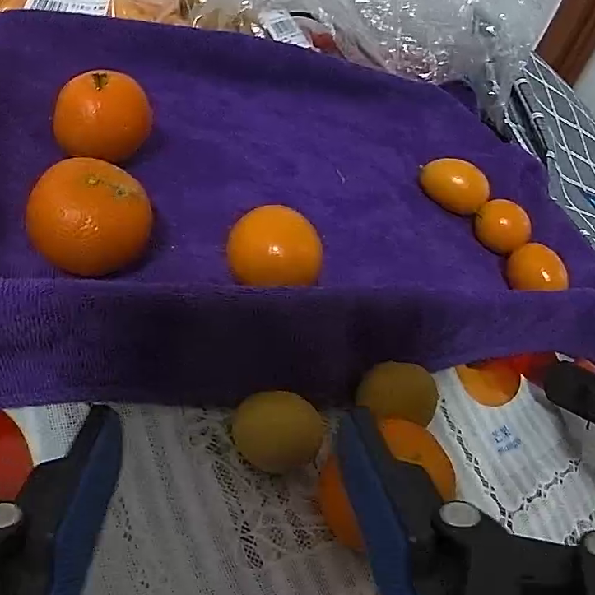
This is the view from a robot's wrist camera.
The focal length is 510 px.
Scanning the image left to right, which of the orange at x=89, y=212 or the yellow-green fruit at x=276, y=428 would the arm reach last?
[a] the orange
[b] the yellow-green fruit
[b]
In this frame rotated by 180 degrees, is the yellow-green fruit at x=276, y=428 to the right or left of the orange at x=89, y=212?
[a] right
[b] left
[b]
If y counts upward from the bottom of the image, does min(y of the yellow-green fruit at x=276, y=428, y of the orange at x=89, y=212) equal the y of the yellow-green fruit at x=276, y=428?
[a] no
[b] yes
[b]
